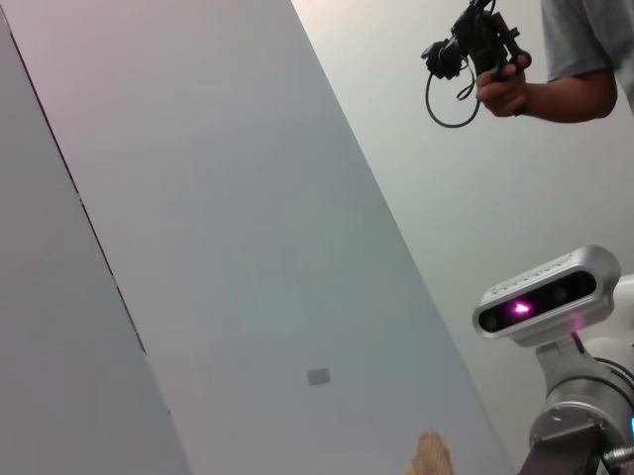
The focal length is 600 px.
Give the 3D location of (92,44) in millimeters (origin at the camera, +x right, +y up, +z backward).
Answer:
(-314, 283, -878)

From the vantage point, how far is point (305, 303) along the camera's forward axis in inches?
33.94

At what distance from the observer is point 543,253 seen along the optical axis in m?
2.225

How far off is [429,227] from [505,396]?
71.1cm

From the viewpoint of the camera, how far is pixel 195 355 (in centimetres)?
82.7

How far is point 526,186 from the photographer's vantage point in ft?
7.328

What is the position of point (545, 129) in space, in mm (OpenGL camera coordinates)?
(846, 401, -2193)

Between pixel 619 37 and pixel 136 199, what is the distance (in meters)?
0.750

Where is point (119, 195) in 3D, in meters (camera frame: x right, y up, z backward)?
(-0.267, 0.063, -0.848)

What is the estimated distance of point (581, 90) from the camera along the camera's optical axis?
0.984 metres

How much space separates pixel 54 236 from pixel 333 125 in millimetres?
425

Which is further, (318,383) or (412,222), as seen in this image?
(412,222)

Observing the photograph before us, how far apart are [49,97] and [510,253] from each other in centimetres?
182.9

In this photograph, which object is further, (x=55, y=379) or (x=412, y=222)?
(x=412, y=222)

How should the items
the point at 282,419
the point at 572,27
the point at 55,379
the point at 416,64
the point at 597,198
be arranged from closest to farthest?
1. the point at 55,379
2. the point at 282,419
3. the point at 572,27
4. the point at 597,198
5. the point at 416,64

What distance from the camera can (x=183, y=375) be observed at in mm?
820

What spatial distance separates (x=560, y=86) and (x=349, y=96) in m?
1.618

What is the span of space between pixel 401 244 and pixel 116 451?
0.477 metres

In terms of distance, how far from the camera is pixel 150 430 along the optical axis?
0.778 meters

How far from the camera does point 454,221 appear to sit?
236.9 centimetres

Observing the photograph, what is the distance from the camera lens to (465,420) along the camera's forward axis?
86.7 cm

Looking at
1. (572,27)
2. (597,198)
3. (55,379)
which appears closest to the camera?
(55,379)

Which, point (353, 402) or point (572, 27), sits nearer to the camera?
point (353, 402)
